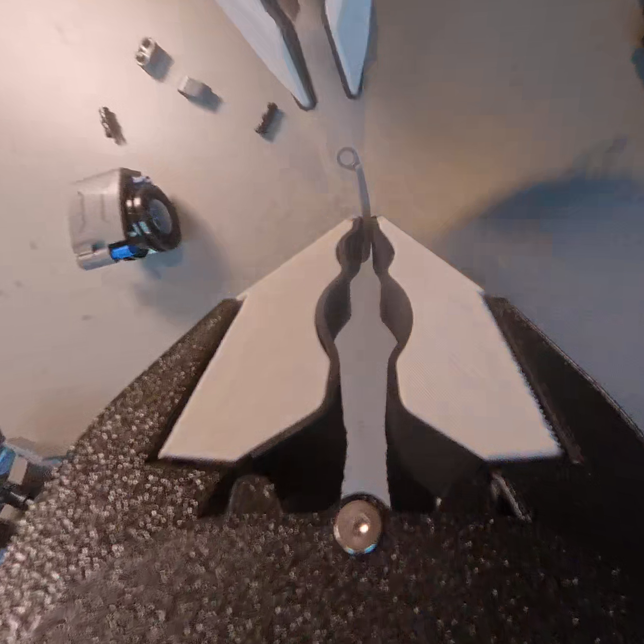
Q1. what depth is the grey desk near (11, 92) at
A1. approximately 226 mm

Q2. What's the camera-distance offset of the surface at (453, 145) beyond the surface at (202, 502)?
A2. approximately 113 mm

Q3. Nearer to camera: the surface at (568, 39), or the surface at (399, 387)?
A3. the surface at (399, 387)

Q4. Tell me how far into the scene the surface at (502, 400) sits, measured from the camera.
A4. approximately 72 mm

